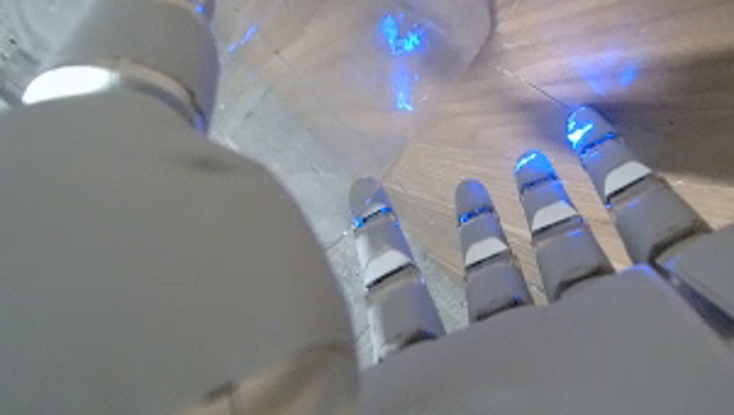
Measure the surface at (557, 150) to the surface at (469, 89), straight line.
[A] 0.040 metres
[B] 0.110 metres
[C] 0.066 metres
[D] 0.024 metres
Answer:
[A] 0.040 metres
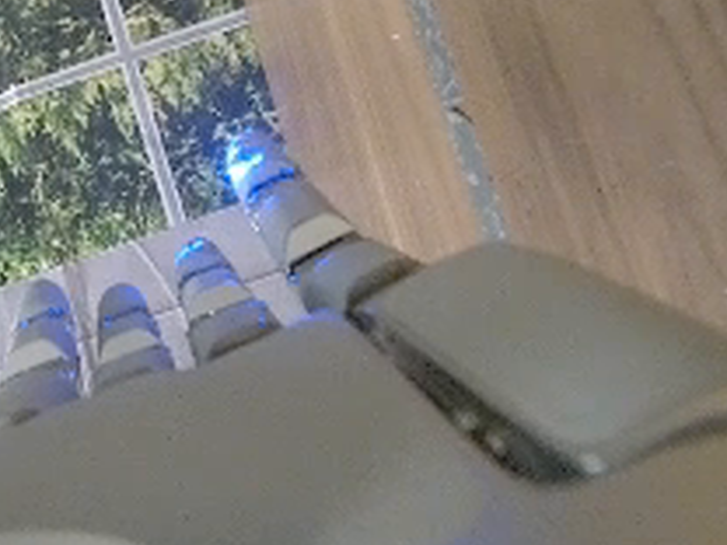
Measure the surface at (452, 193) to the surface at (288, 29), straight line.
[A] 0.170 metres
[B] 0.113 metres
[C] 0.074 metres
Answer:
[A] 0.170 metres
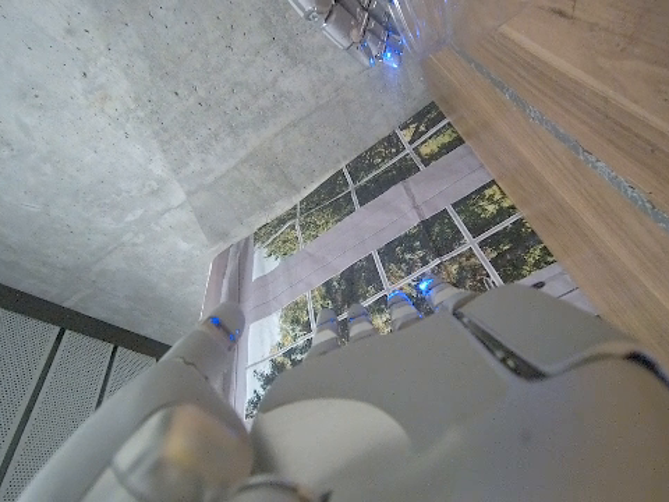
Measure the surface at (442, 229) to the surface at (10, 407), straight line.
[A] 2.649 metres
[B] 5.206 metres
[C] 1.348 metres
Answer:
[C] 1.348 metres
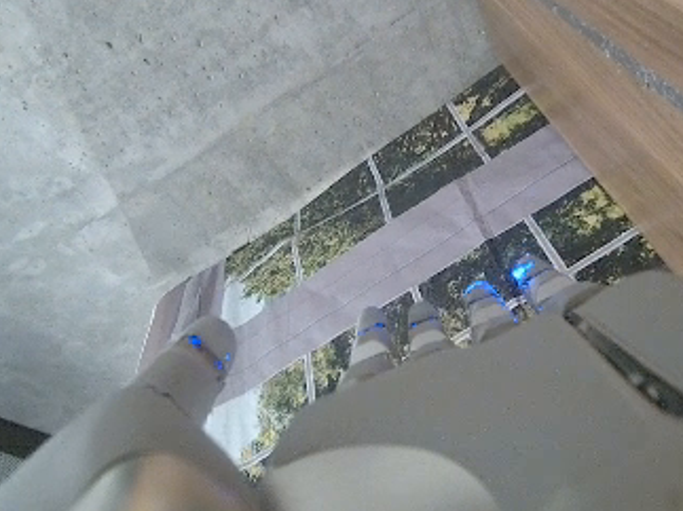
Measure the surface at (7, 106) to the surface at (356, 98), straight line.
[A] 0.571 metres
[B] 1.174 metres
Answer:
[A] 0.571 metres
